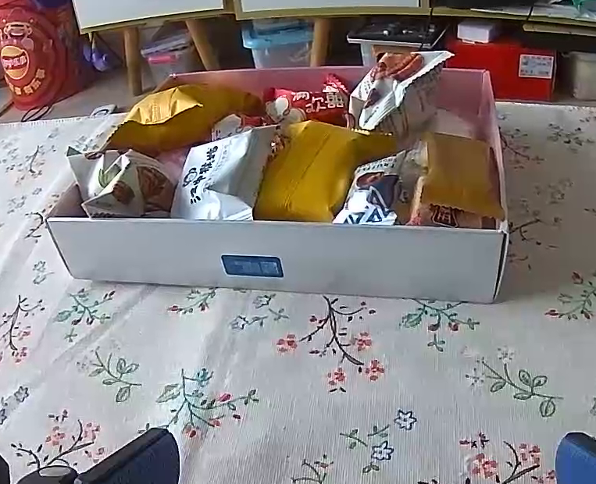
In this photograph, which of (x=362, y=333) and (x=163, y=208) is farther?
(x=163, y=208)

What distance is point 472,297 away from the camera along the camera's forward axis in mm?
284

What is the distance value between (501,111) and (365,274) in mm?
239

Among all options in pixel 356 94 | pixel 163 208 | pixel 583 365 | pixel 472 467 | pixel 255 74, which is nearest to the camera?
pixel 472 467

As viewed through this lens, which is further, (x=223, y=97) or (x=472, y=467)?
(x=223, y=97)

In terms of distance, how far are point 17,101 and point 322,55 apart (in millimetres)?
866

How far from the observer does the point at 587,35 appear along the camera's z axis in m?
0.996

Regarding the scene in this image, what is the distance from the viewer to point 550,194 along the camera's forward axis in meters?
0.355

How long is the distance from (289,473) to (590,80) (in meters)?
1.153

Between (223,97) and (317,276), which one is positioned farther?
(223,97)

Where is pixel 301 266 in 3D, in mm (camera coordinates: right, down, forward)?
(2, 12, 295)

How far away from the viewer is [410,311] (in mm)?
289

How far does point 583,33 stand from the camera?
998 millimetres

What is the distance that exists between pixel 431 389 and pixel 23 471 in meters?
0.202

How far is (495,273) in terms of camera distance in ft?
0.896

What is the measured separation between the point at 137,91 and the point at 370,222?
122.3cm

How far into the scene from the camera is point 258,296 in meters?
0.311

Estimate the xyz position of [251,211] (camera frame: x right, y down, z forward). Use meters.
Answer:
(-0.024, -0.015, 0.296)

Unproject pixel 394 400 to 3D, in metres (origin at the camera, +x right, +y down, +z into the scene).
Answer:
(0.042, 0.070, 0.248)

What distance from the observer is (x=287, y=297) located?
30.8 cm

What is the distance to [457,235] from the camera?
0.263m

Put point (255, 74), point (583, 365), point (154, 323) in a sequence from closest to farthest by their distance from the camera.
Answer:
point (583, 365)
point (154, 323)
point (255, 74)

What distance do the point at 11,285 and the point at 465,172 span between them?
296 millimetres
